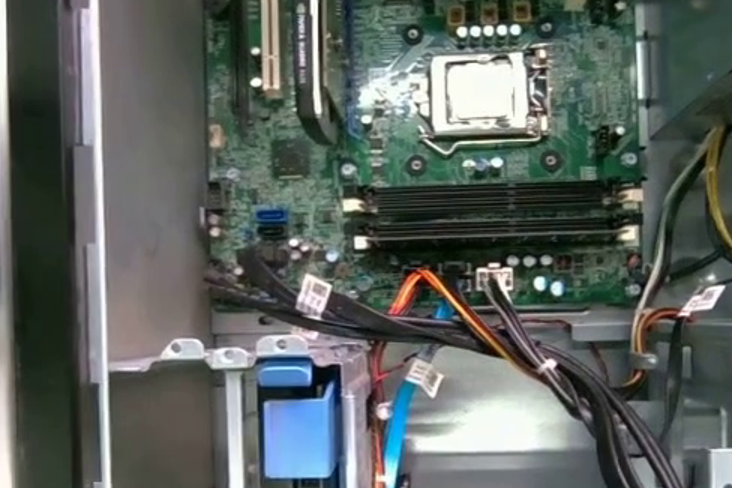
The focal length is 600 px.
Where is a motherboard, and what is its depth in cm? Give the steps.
Pixel: (420, 111)
Edge pixels: (209, 131), (638, 131)
Apparent size = 638 - 209 = 429 px
True size: about 24.1 cm
Distance from the camera = focal length * true size / apparent size = 600 * 24.1 / 429 = 33.7 cm
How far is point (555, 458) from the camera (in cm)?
34.7
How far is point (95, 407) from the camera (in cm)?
18.9
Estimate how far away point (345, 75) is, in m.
0.314
